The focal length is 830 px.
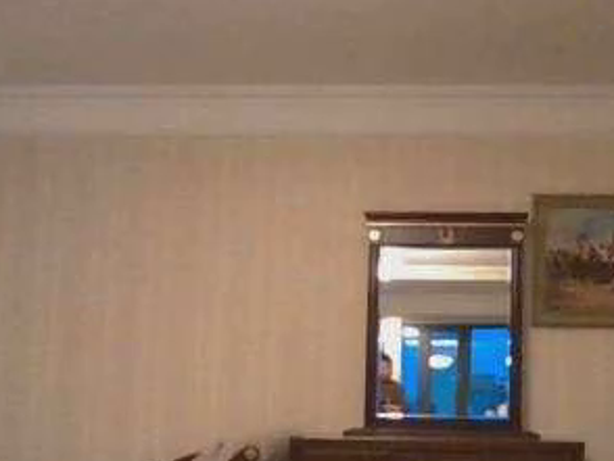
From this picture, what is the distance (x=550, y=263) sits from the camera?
350.4 centimetres

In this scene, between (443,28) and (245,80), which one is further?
(245,80)

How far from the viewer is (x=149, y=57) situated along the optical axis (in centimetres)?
366.5

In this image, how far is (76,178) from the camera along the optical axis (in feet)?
13.10

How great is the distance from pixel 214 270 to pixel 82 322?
0.63 meters

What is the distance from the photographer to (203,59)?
3.65m

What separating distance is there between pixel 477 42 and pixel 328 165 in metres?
0.88

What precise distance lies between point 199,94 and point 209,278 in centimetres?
84.7

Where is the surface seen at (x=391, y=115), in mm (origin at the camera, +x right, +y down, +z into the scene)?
(388, -514, 3786)

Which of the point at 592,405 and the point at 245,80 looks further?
the point at 245,80

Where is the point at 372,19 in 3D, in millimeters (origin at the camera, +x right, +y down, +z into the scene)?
(255, -783, 3190)

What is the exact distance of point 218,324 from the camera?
12.247 ft

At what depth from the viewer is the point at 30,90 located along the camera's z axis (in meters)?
4.12

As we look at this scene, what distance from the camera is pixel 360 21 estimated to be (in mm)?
3217

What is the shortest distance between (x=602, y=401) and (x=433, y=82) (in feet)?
5.20

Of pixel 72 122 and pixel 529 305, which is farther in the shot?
pixel 72 122

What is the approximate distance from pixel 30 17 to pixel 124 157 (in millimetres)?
772

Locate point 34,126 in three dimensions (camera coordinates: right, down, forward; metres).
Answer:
(-1.217, -0.459, 4.080)

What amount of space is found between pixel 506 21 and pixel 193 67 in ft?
4.52

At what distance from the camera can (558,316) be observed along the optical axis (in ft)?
11.32

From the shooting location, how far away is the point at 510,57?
133.83 inches
